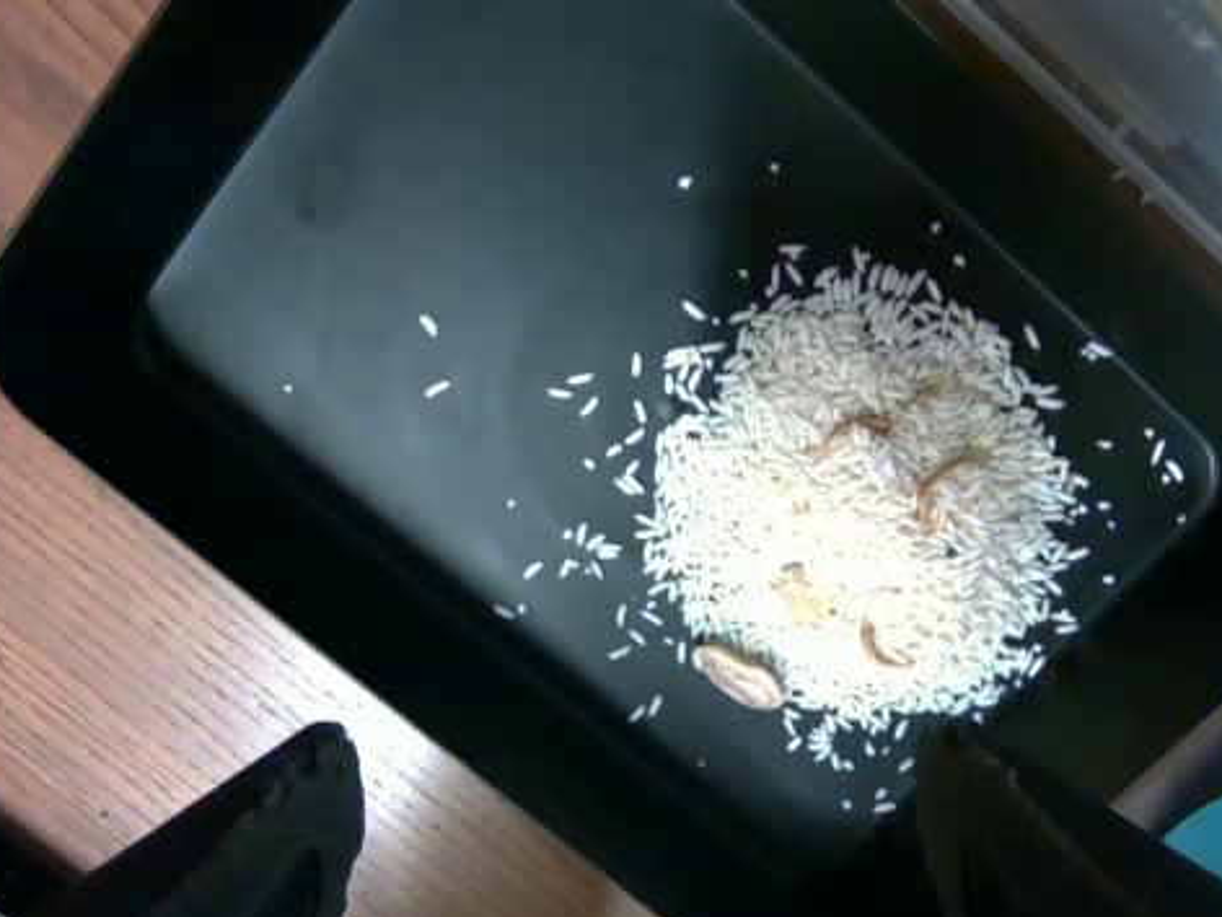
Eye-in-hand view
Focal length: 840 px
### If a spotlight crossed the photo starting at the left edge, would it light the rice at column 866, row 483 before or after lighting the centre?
after

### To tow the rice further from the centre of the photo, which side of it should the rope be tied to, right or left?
right

